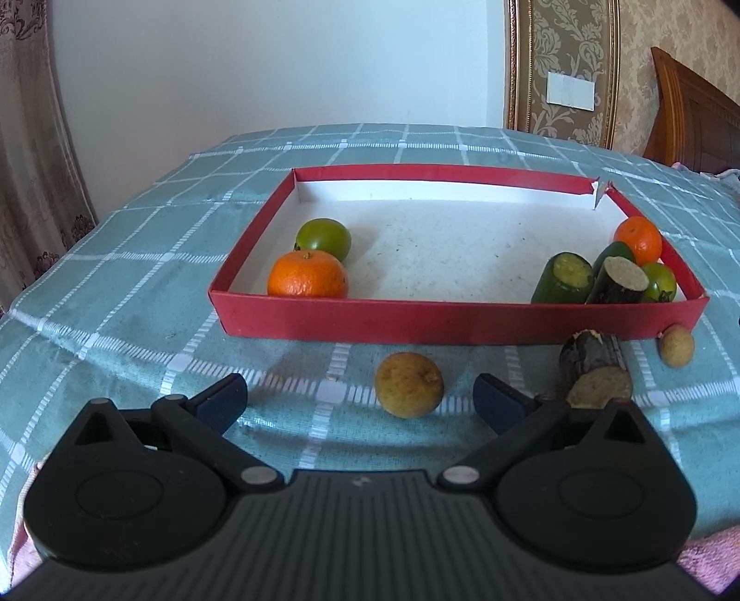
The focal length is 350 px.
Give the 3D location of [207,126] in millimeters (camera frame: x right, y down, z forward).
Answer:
(-399, -435, 760)

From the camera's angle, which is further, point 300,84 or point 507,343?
point 300,84

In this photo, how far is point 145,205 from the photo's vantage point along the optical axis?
38.2cm

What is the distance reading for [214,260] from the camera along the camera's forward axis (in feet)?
0.85

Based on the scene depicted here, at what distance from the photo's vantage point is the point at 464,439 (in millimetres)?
135

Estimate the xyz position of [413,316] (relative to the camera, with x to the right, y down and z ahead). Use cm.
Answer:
(2.5, 1.1, 16.1)

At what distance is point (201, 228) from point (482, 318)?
27.2cm

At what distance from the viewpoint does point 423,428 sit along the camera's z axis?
141 mm

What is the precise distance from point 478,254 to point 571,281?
0.273ft

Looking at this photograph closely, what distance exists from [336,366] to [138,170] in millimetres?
960

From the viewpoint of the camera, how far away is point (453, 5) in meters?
0.62

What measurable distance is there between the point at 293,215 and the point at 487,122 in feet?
2.52

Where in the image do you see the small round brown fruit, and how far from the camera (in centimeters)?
[408, 385], 13.6 centimeters

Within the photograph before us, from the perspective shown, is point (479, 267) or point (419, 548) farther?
point (479, 267)

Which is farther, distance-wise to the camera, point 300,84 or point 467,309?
point 300,84

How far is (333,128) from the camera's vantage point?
23.74 inches

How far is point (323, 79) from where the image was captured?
0.73m

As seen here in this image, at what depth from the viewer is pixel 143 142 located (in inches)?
29.39
